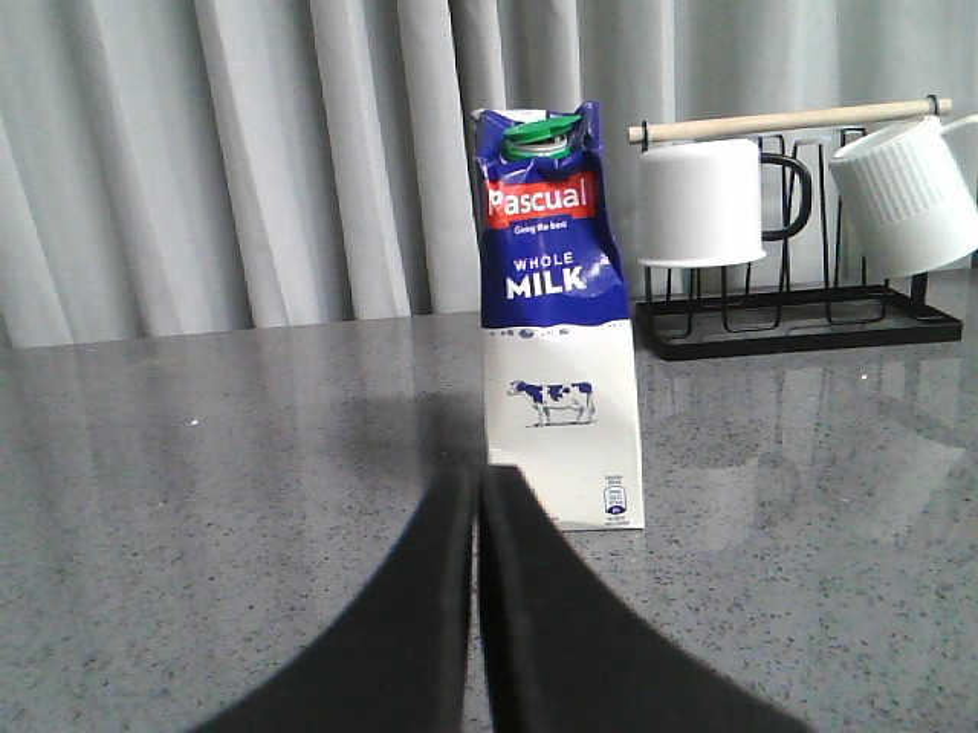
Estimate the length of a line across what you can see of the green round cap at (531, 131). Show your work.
True span ≈ 3.0 cm
Edges: (504, 137), (573, 124)
Span in pixels = sqrt((573 - 504)^2 + (137 - 124)^2) = 70 px
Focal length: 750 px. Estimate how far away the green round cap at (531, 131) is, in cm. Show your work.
Depth = focal length * true span / span in pixels = 750 * 3.0 / 70 = 32.1 cm
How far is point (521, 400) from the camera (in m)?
0.340
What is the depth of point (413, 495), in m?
0.414
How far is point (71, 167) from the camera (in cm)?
76.2
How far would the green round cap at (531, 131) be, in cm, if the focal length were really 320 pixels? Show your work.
Depth = focal length * true span / span in pixels = 320 * 3.0 / 70 = 13.7 cm
